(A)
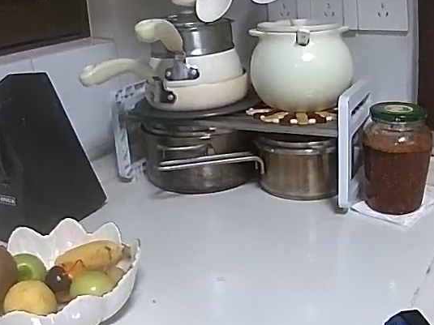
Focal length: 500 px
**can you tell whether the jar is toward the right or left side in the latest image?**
right

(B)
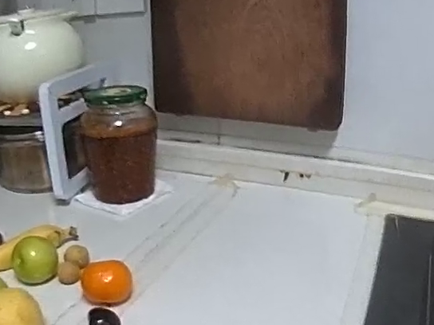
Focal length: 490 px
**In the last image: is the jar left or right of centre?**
left

